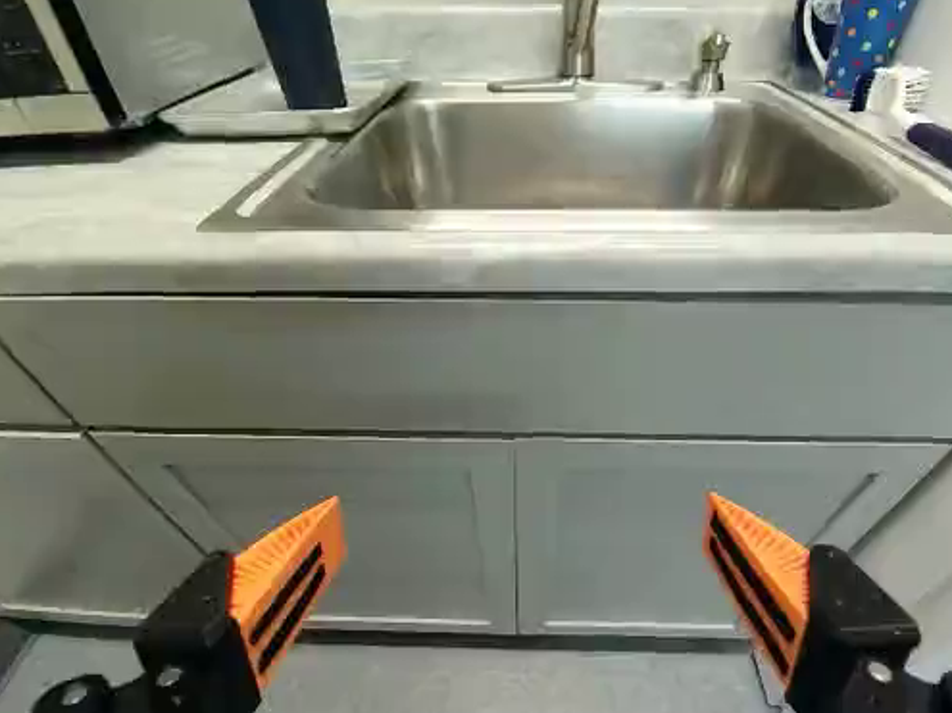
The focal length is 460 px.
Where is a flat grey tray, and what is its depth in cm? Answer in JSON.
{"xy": [260, 114], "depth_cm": 49.2}
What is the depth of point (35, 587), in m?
0.726
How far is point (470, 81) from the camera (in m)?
0.715
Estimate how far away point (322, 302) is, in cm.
34.5
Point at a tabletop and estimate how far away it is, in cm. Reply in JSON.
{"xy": [58, 216], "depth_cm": 37.2}
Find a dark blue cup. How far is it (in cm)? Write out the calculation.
Location: (289, 14)
Edge pixels: (257, 23), (327, 10)
Size in pixels = sqrt((327 - 257)^2 + (23 - 10)^2) = 71 px
True size: about 7.4 cm
Depth = focal length * true size / size in pixels = 460 * 7.4 / 71 = 47.9 cm
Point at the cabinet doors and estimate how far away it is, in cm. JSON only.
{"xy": [406, 533], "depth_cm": 62.4}
